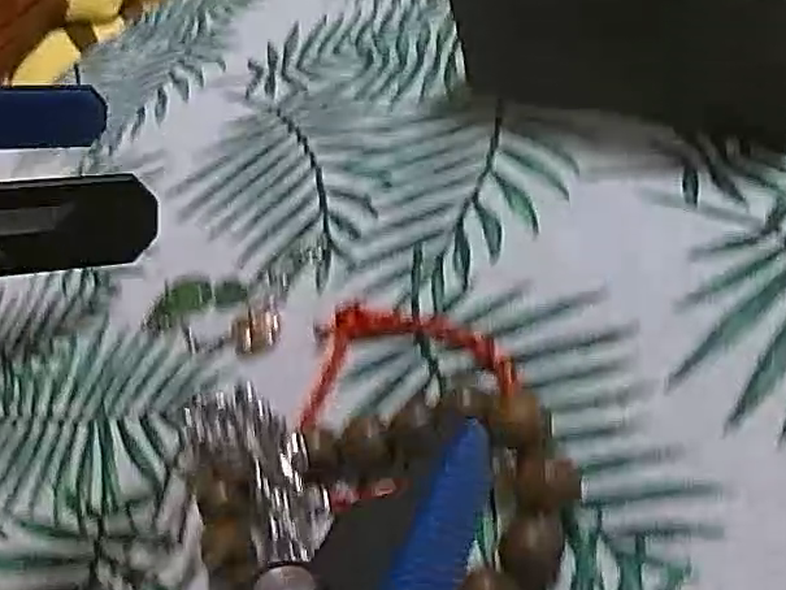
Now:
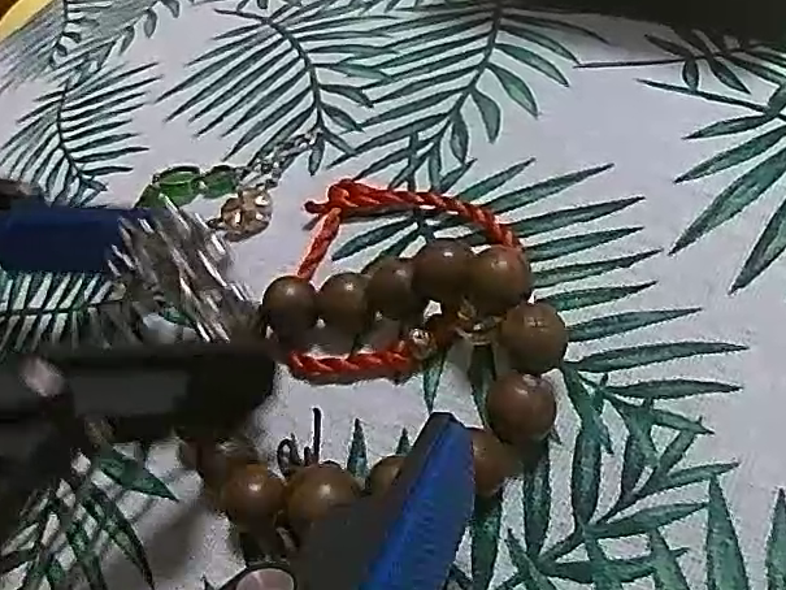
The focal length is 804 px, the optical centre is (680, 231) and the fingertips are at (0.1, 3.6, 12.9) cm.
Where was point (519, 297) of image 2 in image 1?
[528, 443]
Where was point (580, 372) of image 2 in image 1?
[575, 510]
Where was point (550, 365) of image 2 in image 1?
[553, 509]
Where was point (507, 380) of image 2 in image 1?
[514, 526]
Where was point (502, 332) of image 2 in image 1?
[509, 477]
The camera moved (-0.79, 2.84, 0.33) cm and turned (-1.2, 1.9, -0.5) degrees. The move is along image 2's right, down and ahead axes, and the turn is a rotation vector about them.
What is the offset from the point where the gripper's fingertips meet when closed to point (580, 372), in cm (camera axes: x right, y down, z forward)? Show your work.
Match in image 1: (575, 510)
Lens distortion: too large to triangulate
Depth by eye: about 16.3 cm
Right of the camera = (x - centre x) * depth / focal length = (580 - 680) * 16.3 / 804 = -2.0 cm
Down from the camera = (y - centre y) * depth / focal length = (372 - 231) * 16.3 / 804 = 2.9 cm
Offset = (right, down, depth) - fingertips = (-2.0, 2.9, 16.3) - (0.1, 3.6, 12.9) = (-2.1, -0.7, 3.4) cm
Between the fingers? no
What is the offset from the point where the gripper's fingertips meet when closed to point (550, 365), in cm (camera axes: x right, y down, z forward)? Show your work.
Match in image 1: (553, 509)
Lens distortion: too large to triangulate
Depth by eye: about 15.2 cm
Right of the camera = (x - centre x) * depth / focal length = (550 - 680) * 15.2 / 804 = -2.5 cm
Down from the camera = (y - centre y) * depth / focal length = (365 - 231) * 15.2 / 804 = 2.5 cm
Offset = (right, down, depth) - fingertips = (-2.5, 2.5, 15.2) - (0.1, 3.6, 12.9) = (-2.6, -1.1, 2.3) cm
Between the fingers? no
